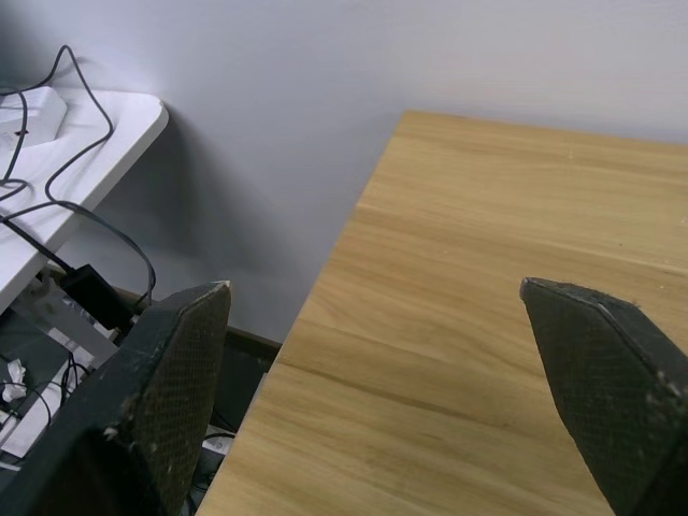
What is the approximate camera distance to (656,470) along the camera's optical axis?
0.060 metres

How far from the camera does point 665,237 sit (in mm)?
225

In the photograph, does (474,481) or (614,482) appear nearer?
(614,482)

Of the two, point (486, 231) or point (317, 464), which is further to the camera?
point (486, 231)

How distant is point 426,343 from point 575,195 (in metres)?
0.138

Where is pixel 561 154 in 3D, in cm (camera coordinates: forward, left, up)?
(27.8, -14.5, 6.7)

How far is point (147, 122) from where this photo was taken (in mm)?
484

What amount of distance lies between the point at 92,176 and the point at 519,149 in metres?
0.391

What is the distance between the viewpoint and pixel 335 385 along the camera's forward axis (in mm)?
196

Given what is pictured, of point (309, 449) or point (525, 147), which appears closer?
point (309, 449)

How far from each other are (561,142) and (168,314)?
29.4 cm

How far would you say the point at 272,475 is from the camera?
173mm

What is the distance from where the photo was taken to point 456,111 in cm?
30.6

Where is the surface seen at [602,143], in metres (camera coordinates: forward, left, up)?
(0.282, -0.174, 0.075)

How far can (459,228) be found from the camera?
251 millimetres

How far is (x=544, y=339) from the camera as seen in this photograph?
9.1cm

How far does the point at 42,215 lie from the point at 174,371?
0.398m

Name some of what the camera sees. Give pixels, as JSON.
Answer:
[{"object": "white side table", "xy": [61, 158]}]
